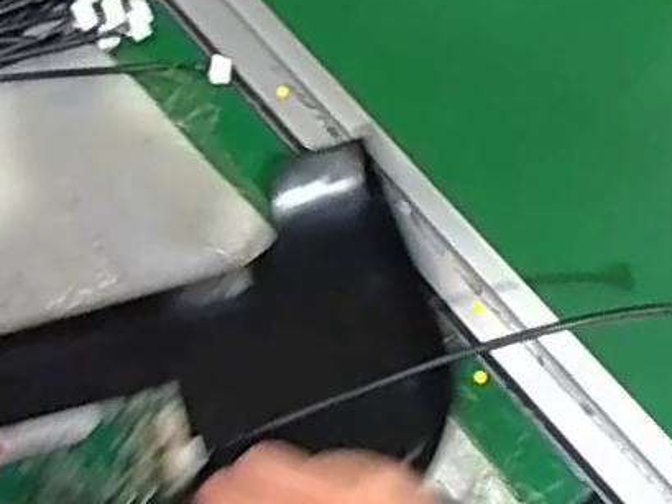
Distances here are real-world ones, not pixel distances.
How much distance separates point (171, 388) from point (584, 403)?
0.210 m

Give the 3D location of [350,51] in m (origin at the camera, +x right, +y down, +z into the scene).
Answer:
(0.011, -0.147, 0.696)

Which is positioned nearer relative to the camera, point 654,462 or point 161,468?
point 161,468

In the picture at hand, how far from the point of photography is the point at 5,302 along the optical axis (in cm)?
48.8

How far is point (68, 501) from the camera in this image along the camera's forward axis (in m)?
0.395

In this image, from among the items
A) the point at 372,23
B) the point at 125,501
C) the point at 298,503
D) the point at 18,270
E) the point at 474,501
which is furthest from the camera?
the point at 372,23

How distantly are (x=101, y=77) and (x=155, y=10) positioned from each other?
5.3 cm

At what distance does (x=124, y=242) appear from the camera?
1.645 ft

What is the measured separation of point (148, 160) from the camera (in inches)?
20.39

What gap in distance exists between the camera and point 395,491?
0.343m

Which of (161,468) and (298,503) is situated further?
(161,468)

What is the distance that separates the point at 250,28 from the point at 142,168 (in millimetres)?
116

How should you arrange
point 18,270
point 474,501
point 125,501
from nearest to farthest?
point 125,501
point 474,501
point 18,270

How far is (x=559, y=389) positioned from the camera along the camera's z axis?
481mm

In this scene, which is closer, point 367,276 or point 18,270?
point 367,276

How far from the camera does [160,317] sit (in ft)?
1.432

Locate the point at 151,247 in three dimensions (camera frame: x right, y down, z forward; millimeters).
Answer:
(-96, -2, 500)

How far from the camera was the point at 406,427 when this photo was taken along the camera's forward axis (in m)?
0.408

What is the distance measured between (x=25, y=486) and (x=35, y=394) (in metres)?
0.040

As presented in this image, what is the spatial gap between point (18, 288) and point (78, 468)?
125 mm

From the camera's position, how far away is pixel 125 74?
1.776 feet

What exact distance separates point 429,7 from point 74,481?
0.449 m

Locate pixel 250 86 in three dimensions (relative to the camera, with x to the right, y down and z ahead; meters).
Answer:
(-0.048, -0.095, 0.544)
